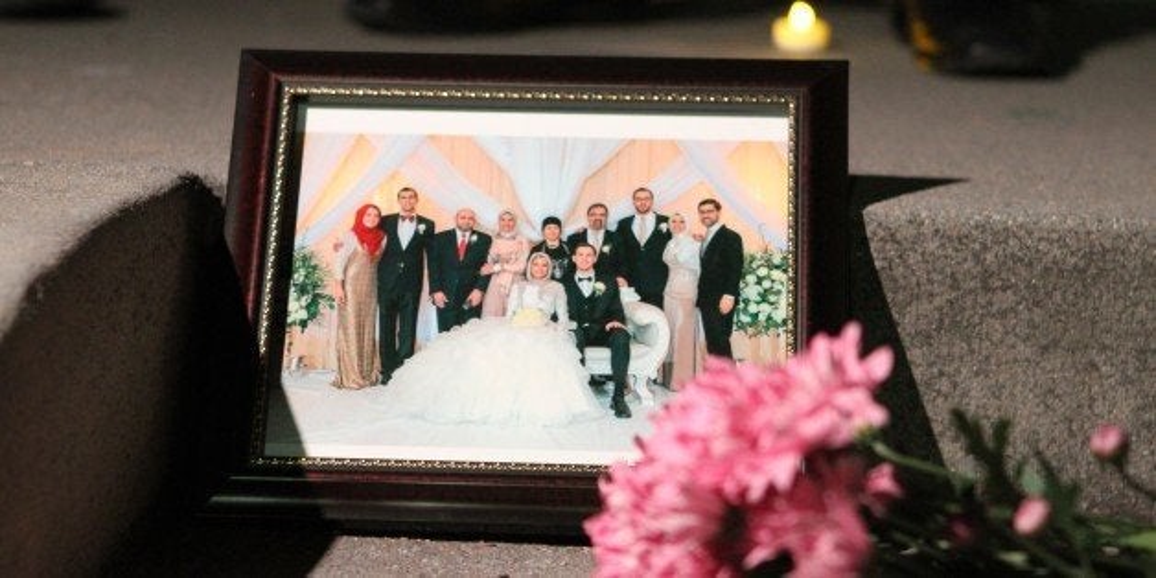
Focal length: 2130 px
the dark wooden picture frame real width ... 37cm
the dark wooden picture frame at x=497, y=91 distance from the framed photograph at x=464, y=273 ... 10cm
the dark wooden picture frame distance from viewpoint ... 116cm
